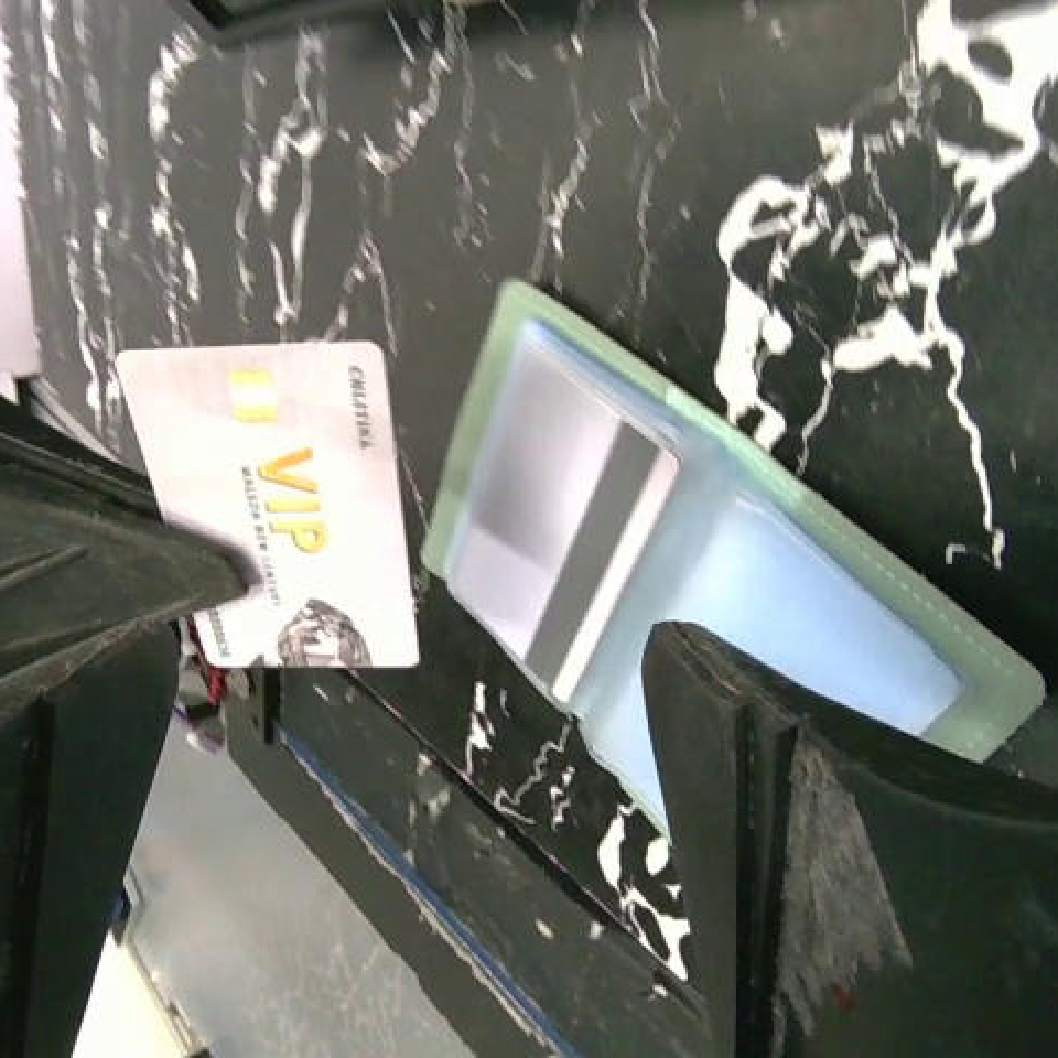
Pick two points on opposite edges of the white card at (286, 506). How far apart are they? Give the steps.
Physical size ≈ 5.2 cm
Edge pixels: (169, 520), (396, 494)
Size in pixels = √((396 - 169)² + (520 - 494)²) = 228 px
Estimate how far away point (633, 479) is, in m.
0.210
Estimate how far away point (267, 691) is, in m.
0.438
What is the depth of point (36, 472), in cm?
18.5
